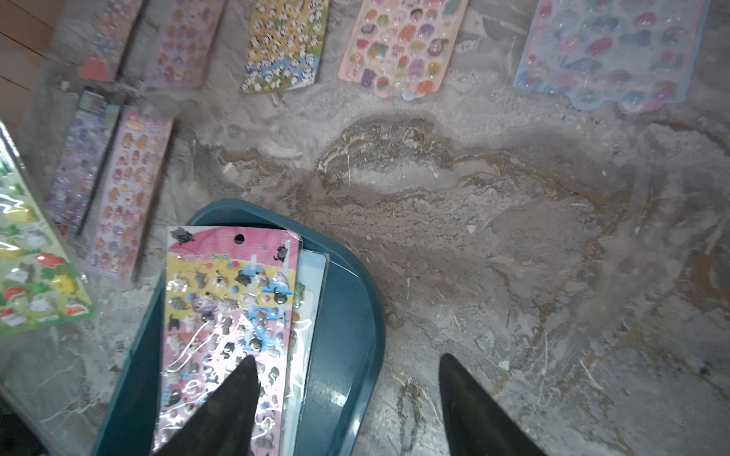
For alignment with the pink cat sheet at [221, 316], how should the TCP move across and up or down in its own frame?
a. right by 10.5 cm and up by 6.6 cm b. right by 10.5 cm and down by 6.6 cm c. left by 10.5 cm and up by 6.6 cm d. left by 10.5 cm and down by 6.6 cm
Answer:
d. left by 10.5 cm and down by 6.6 cm
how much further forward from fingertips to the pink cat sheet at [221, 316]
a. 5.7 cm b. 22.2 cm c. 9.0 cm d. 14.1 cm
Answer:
c. 9.0 cm
